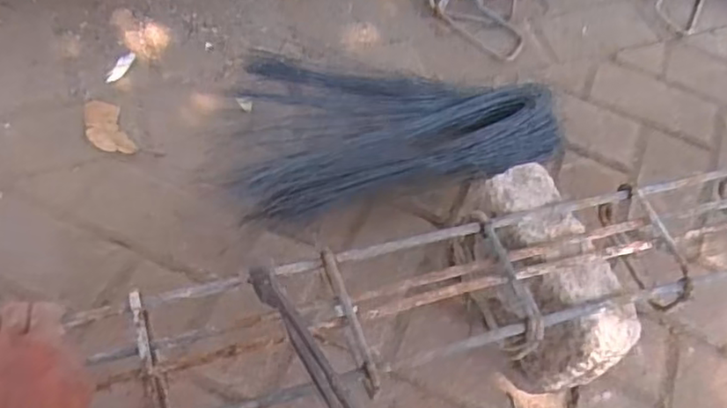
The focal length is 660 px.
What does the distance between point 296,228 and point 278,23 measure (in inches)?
12.76

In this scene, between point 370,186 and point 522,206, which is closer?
point 522,206

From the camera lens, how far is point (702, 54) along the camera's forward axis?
101.4cm

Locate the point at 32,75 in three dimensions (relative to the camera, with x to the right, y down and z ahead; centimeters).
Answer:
(-42.6, -16.6, 84.7)

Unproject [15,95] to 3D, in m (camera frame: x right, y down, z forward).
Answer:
(-0.438, -0.137, 0.830)

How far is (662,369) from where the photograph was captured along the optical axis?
0.761 metres

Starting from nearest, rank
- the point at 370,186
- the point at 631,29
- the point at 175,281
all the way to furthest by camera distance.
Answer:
the point at 175,281, the point at 370,186, the point at 631,29

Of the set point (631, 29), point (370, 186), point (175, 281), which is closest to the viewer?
point (175, 281)

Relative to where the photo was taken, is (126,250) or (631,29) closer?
(126,250)

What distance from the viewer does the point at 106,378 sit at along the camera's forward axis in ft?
1.767

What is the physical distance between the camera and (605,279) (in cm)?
64.8

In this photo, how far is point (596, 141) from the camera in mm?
911

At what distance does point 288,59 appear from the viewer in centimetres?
91.6

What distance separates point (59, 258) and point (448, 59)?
0.579 metres

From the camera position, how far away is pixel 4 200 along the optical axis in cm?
76.7

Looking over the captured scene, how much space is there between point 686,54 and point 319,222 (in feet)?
2.086

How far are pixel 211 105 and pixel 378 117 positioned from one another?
0.219m

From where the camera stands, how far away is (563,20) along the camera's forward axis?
1011mm

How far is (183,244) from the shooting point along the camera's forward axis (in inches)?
30.28

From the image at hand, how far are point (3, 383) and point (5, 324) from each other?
54 millimetres

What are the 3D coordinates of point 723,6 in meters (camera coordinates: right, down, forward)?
(0.577, -0.317, 1.059)

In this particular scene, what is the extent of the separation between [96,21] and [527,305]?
69.0cm

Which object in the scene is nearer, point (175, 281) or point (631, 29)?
point (175, 281)
